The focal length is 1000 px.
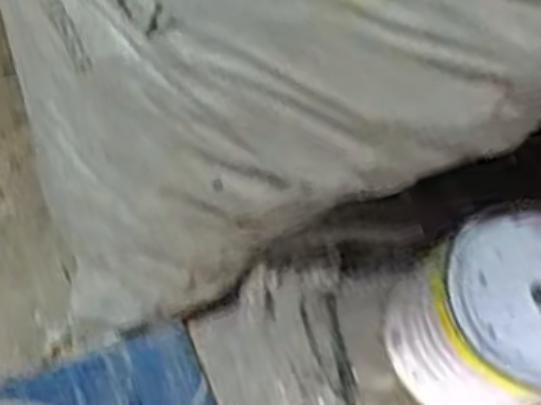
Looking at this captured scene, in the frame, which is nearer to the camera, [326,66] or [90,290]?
[326,66]

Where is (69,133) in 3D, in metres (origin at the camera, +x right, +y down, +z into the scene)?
(-0.115, -0.039, 0.563)

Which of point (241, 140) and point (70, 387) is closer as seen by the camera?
point (241, 140)

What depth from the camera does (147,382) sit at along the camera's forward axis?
0.640m

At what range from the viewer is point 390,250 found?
719mm

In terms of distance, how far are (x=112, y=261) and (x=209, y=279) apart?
6.0cm

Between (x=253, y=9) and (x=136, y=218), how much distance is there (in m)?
0.189

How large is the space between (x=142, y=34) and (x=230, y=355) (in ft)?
0.815

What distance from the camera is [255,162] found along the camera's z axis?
52.1cm

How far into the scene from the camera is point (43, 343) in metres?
0.640

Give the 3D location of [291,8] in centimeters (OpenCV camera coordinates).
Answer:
(0.9, -8.2, 42.6)

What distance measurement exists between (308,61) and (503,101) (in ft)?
0.272

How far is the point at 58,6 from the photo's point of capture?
510mm

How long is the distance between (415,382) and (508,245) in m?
0.128

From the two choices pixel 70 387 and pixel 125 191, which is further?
pixel 70 387

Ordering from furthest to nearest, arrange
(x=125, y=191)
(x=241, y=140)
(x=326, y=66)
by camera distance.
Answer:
(x=125, y=191)
(x=241, y=140)
(x=326, y=66)

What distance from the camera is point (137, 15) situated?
46.9 cm

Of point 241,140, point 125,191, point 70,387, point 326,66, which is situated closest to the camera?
point 326,66

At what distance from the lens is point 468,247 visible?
591 mm

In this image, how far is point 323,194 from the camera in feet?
1.821

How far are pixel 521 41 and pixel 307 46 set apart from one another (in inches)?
3.37

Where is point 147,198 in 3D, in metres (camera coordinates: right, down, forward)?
(-0.070, -0.002, 0.569)

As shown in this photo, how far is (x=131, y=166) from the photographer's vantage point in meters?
0.557
